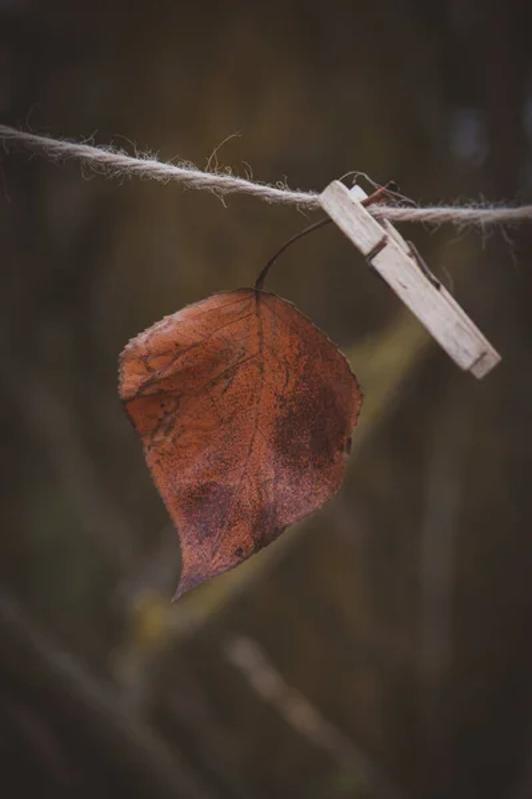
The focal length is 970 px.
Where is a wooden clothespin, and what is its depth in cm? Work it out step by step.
Location: (410, 280)
Edge pixels: (328, 185), (490, 370)
Size in pixels = √((490 - 328)² + (370 - 185)²) = 246 px
Physical size ≈ 4.4 cm
Depth = focal length × physical size / size in pixels = 970 × 4.4 / 246 = 17.3 cm
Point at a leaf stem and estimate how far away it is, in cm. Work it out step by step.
Location: (320, 224)
Edge pixels: (254, 285), (394, 183)
Size in pixels = √((394 - 254)² + (285 - 183)²) = 173 px
Physical size ≈ 3.2 cm
Depth = focal length × physical size / size in pixels = 970 × 3.2 / 173 = 17.9 cm
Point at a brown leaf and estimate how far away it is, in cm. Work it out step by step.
Location: (238, 422)
Edge pixels: (235, 563), (243, 289)
Size in pixels = √((243 - 235)² + (563 - 289)²) = 274 px
Physical size ≈ 5.2 cm
Depth = focal length × physical size / size in pixels = 970 × 5.2 / 274 = 18.4 cm
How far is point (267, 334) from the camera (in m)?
0.18
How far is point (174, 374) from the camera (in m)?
0.18
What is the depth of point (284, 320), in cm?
18.6
